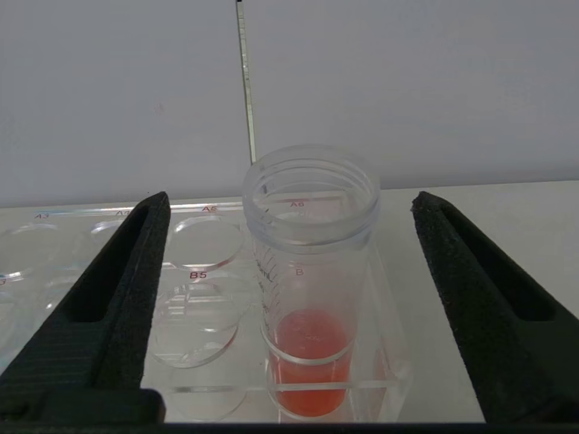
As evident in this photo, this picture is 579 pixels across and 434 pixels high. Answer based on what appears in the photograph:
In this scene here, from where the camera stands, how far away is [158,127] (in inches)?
10.04

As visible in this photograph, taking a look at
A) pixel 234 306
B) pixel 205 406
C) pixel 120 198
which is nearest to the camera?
pixel 205 406

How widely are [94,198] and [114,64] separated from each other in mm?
108

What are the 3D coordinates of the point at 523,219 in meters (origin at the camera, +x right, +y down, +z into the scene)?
(0.162, 0.001, 0.282)

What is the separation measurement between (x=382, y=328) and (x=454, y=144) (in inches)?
5.68

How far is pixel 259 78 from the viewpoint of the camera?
0.787 ft

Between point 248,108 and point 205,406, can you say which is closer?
point 205,406

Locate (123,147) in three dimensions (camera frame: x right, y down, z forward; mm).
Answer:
(-116, -48, 263)

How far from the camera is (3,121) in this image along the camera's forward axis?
0.244 metres

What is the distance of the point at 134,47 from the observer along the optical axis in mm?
221

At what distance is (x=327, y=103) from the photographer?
0.254m

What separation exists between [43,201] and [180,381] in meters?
0.198

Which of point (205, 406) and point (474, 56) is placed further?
point (474, 56)

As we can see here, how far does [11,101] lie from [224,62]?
141 millimetres

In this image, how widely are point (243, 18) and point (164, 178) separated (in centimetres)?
12.4

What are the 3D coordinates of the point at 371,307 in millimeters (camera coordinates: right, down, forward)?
(47, 53, 230)

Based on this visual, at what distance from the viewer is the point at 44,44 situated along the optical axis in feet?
0.707

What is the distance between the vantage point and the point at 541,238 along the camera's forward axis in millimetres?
267

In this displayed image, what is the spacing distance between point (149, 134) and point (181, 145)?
0.023 meters

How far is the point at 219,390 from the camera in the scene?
175 millimetres

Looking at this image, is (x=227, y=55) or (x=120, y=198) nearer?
(x=227, y=55)

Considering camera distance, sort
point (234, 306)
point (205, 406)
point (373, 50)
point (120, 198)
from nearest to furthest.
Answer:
point (205, 406) → point (234, 306) → point (373, 50) → point (120, 198)

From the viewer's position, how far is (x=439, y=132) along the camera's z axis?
0.274m
